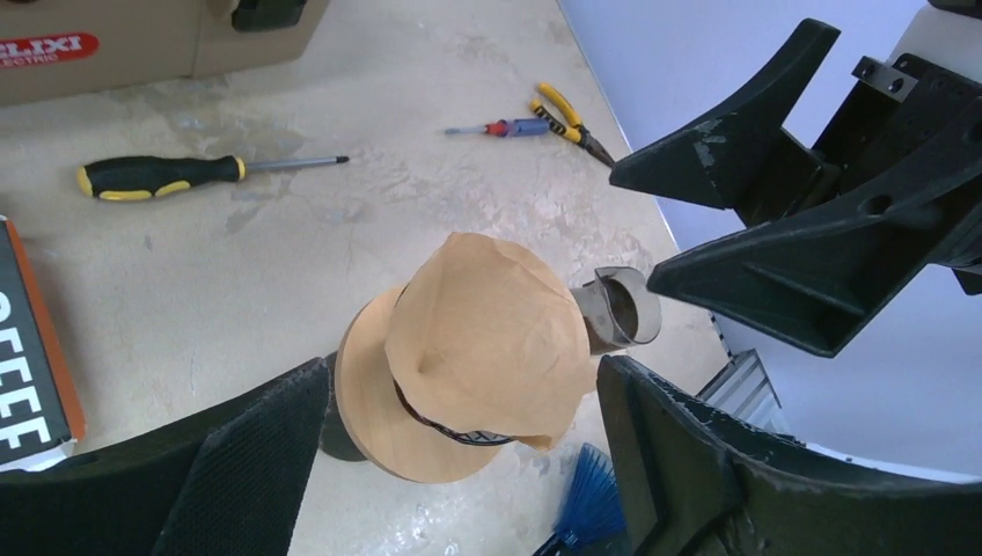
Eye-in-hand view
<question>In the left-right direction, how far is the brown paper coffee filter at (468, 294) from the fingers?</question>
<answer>left: 0.8 cm</answer>
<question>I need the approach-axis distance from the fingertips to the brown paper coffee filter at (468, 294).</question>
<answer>approximately 9.0 cm</answer>
